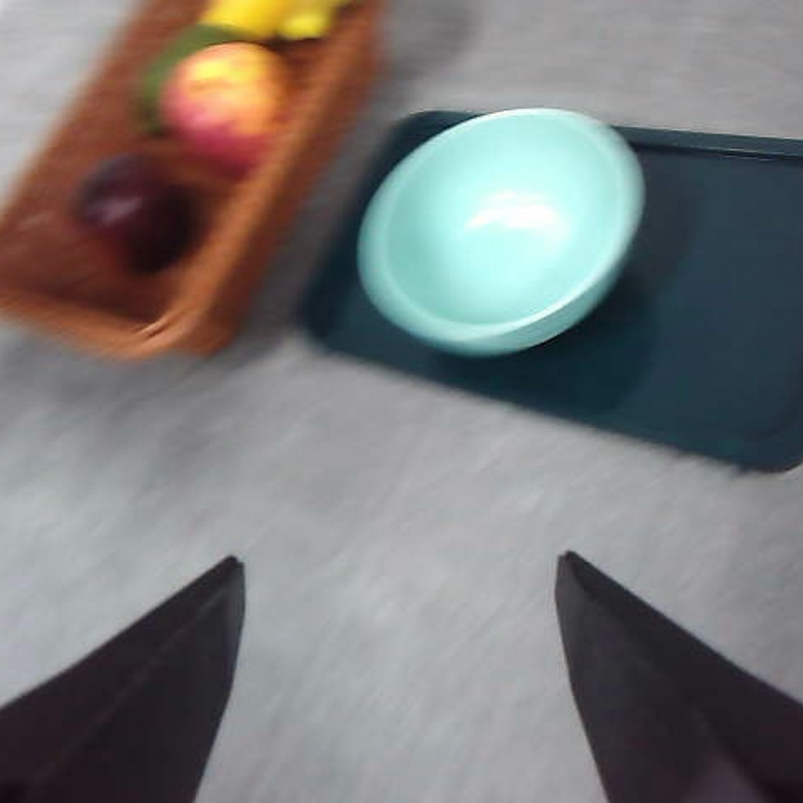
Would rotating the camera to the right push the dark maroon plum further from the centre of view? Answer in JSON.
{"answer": "yes"}
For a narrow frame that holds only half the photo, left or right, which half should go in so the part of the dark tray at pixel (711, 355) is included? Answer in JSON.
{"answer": "right"}
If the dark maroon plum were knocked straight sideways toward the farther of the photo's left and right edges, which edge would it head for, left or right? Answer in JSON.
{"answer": "right"}
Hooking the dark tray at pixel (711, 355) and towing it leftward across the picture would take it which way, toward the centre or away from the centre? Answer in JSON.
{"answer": "toward the centre"}
